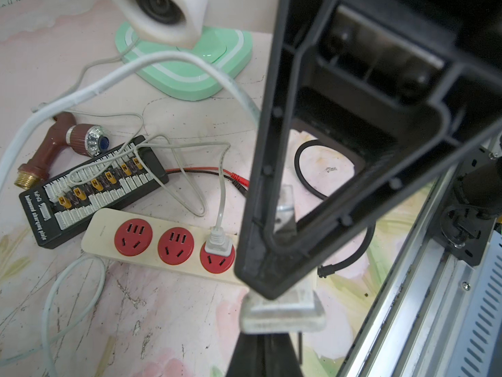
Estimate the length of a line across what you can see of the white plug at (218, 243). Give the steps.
Actual span ≈ 2.7 cm
Edge pixels: (216, 254), (222, 228)
Span in pixels = √((222 − 216)² + (254 − 228)²) = 27 px
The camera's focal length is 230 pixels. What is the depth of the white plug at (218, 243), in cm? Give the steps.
Distance = focal length × actual span ÷ span in pixels = 230 × 2.7 ÷ 27 = 23.0 cm
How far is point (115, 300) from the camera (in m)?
0.245
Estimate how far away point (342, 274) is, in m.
0.288
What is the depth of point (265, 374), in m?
0.063
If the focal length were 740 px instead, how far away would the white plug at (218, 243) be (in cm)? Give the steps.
Distance = focal length × actual span ÷ span in pixels = 740 × 2.7 ÷ 27 = 74.0 cm
